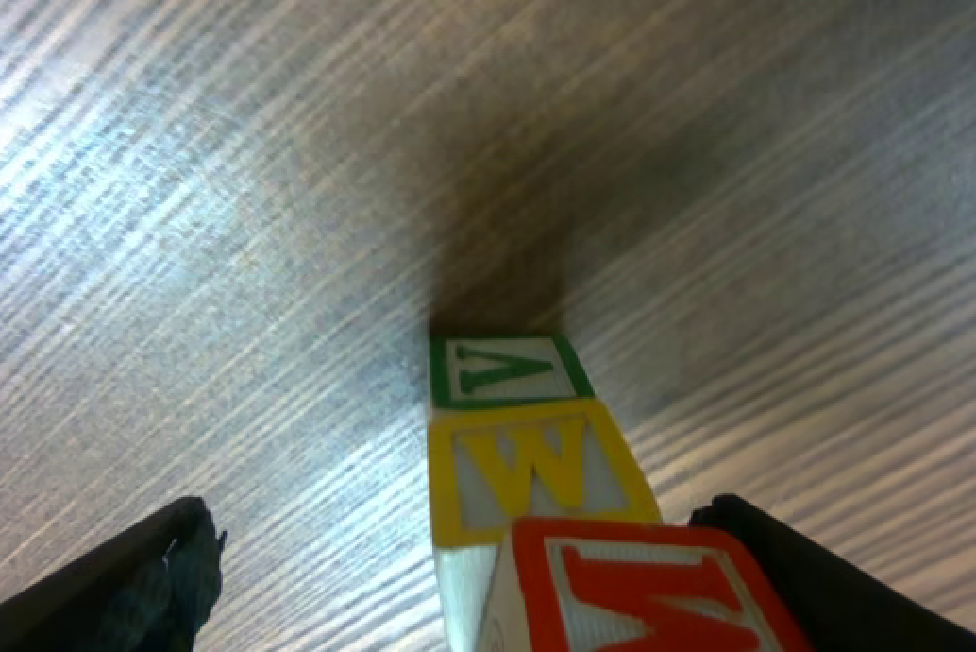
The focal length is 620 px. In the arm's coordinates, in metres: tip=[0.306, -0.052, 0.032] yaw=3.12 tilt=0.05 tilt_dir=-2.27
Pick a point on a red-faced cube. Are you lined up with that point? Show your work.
Red-faced cube: at (614, 586)
Where the gripper would land: (455, 530)
Offset right in the picture ≈ 0.016 m
Offset up in the picture ≈ 0.016 m (measured parallel to the ground, though from here the point appears below the landing spot)
Picture right, in the arm's axes = (cos(yaw), sin(yaw)) = (cos(3.12), sin(3.12)) = (-1.000, 0.022)
Picture up, in the arm's axes = (-sin(yaw), cos(yaw)) = (-0.022, -1.000)
Move = offset right × picture right + offset up × picture up = 0.016 × (-1.000, 0.022) + 0.016 × (-0.022, -1.000) = (-0.016, -0.016) m
Target = tip + move = (0.306, -0.052) + (-0.016, -0.016) = (0.290, -0.068) m
Length of the move = √((-0.016)² + (-0.016)²) = 0.023 m
Lined up (within 0.02 m)? 0.023 ≥ 0.02, so no
